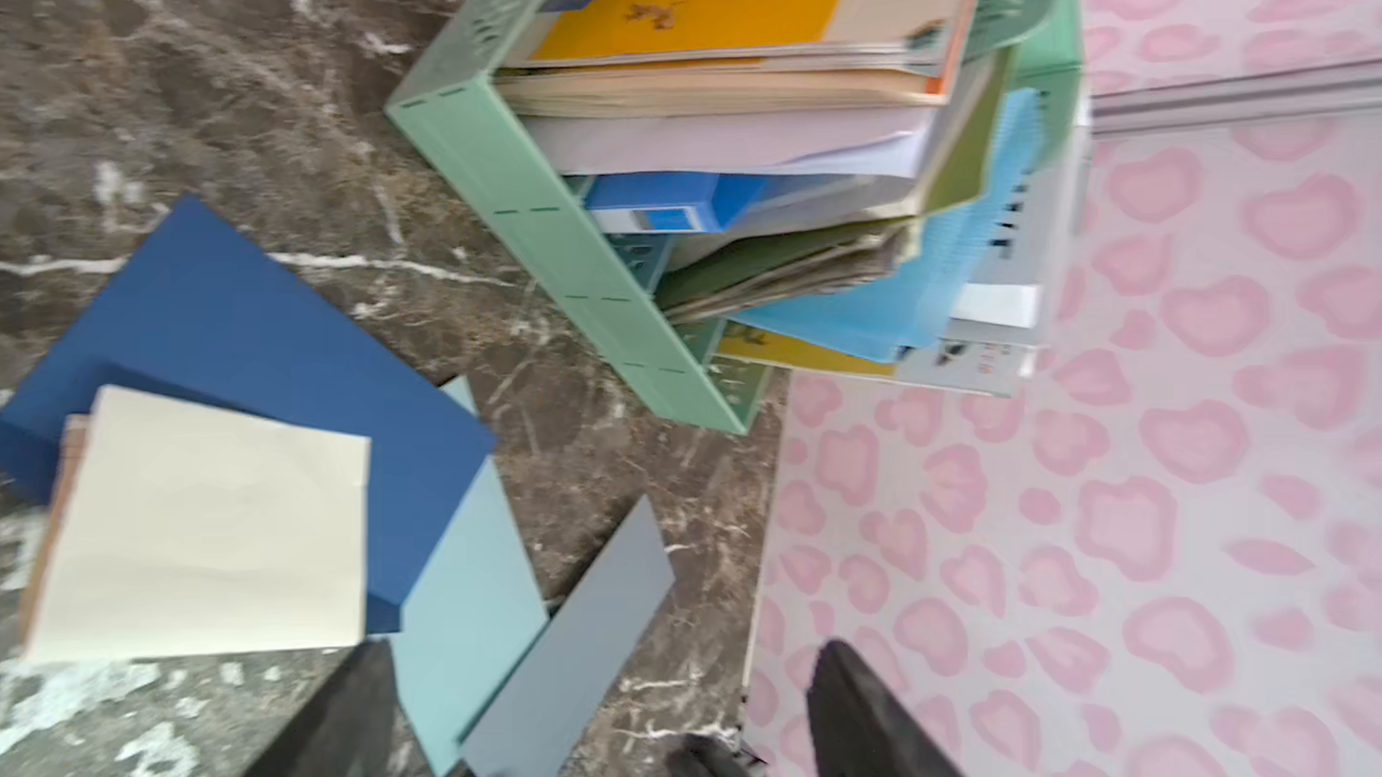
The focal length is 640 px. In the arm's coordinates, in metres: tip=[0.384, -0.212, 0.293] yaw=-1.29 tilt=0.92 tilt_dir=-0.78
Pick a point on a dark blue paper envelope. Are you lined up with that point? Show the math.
Dark blue paper envelope: pixel (204, 325)
Spot straight below the gripper: (134, 411)
Error right in the image ≈ 0.032 m
Error up in the image ≈ 0.031 m
Image right, in the arm's axes = (cos(yaw), sin(yaw)) = (cos(-1.29), sin(-1.29)) = (0.277, -0.961)
Image up, in the arm's axes = (-sin(yaw), cos(yaw)) = (0.961, 0.277)
Move = error right × image right + error up × image up = 0.032 × (0.277, -0.961) + 0.031 × (0.961, 0.277) = (0.039, -0.022) m
New position = tip + move = (0.384, -0.212) + (0.039, -0.022) = (0.423, -0.234) m
Length of the move = √(0.039² + (-0.022)²) = 0.045 m
Lined up (within 0.02 m)? 0.045 ≥ 0.02, so no
